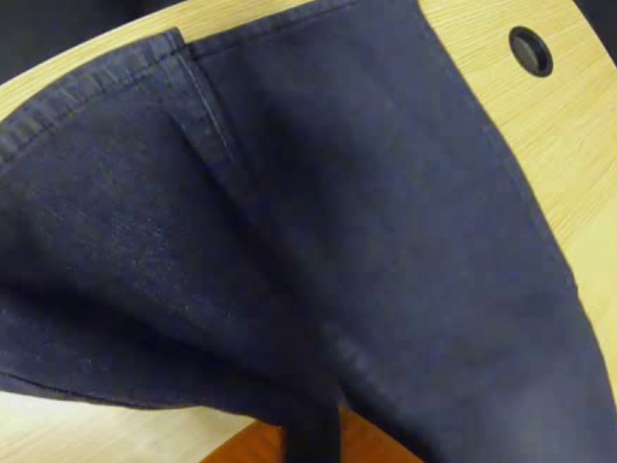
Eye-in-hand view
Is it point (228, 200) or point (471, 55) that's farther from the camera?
Farther: point (471, 55)
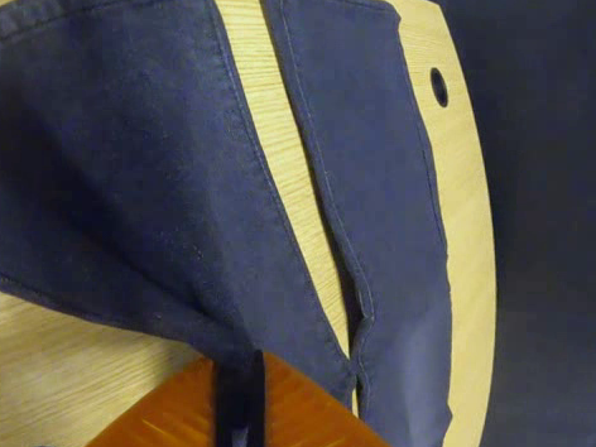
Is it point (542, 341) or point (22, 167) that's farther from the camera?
Farther: point (542, 341)
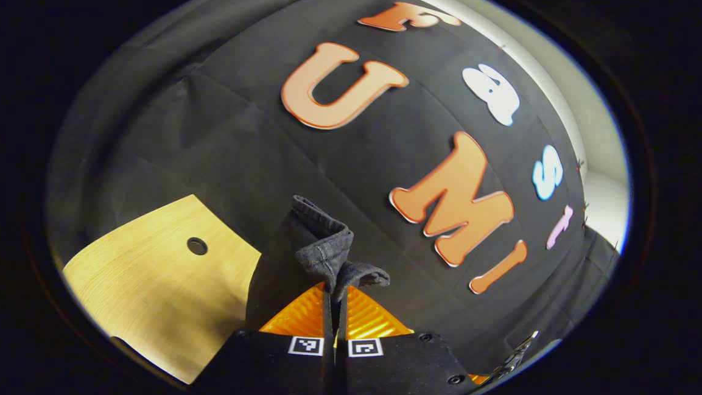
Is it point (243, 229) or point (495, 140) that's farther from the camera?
Farther: point (243, 229)
